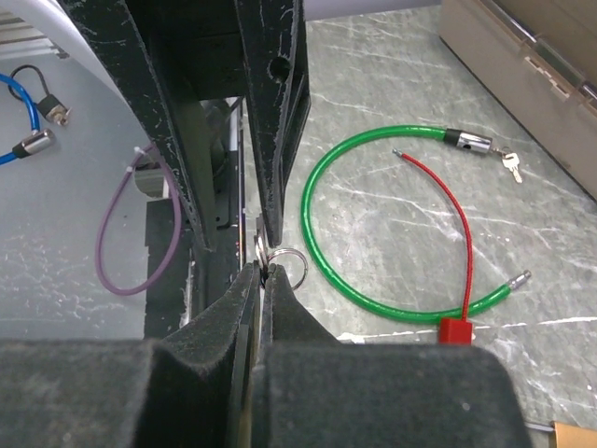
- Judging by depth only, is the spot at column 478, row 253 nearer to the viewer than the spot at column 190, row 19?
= no
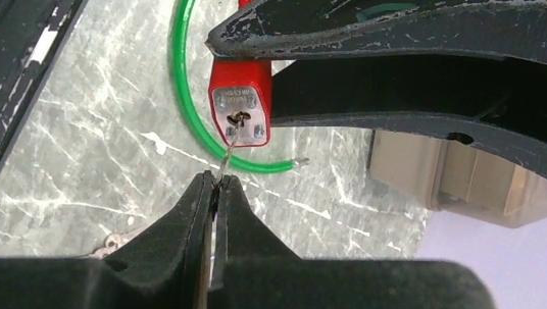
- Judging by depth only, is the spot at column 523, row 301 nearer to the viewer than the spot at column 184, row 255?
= no
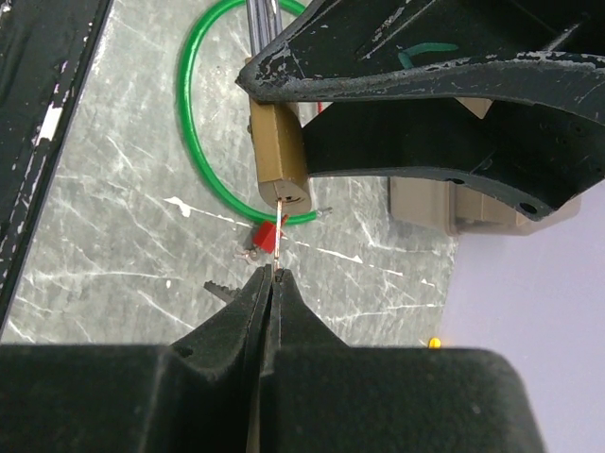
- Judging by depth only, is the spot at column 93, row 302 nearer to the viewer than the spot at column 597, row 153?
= no
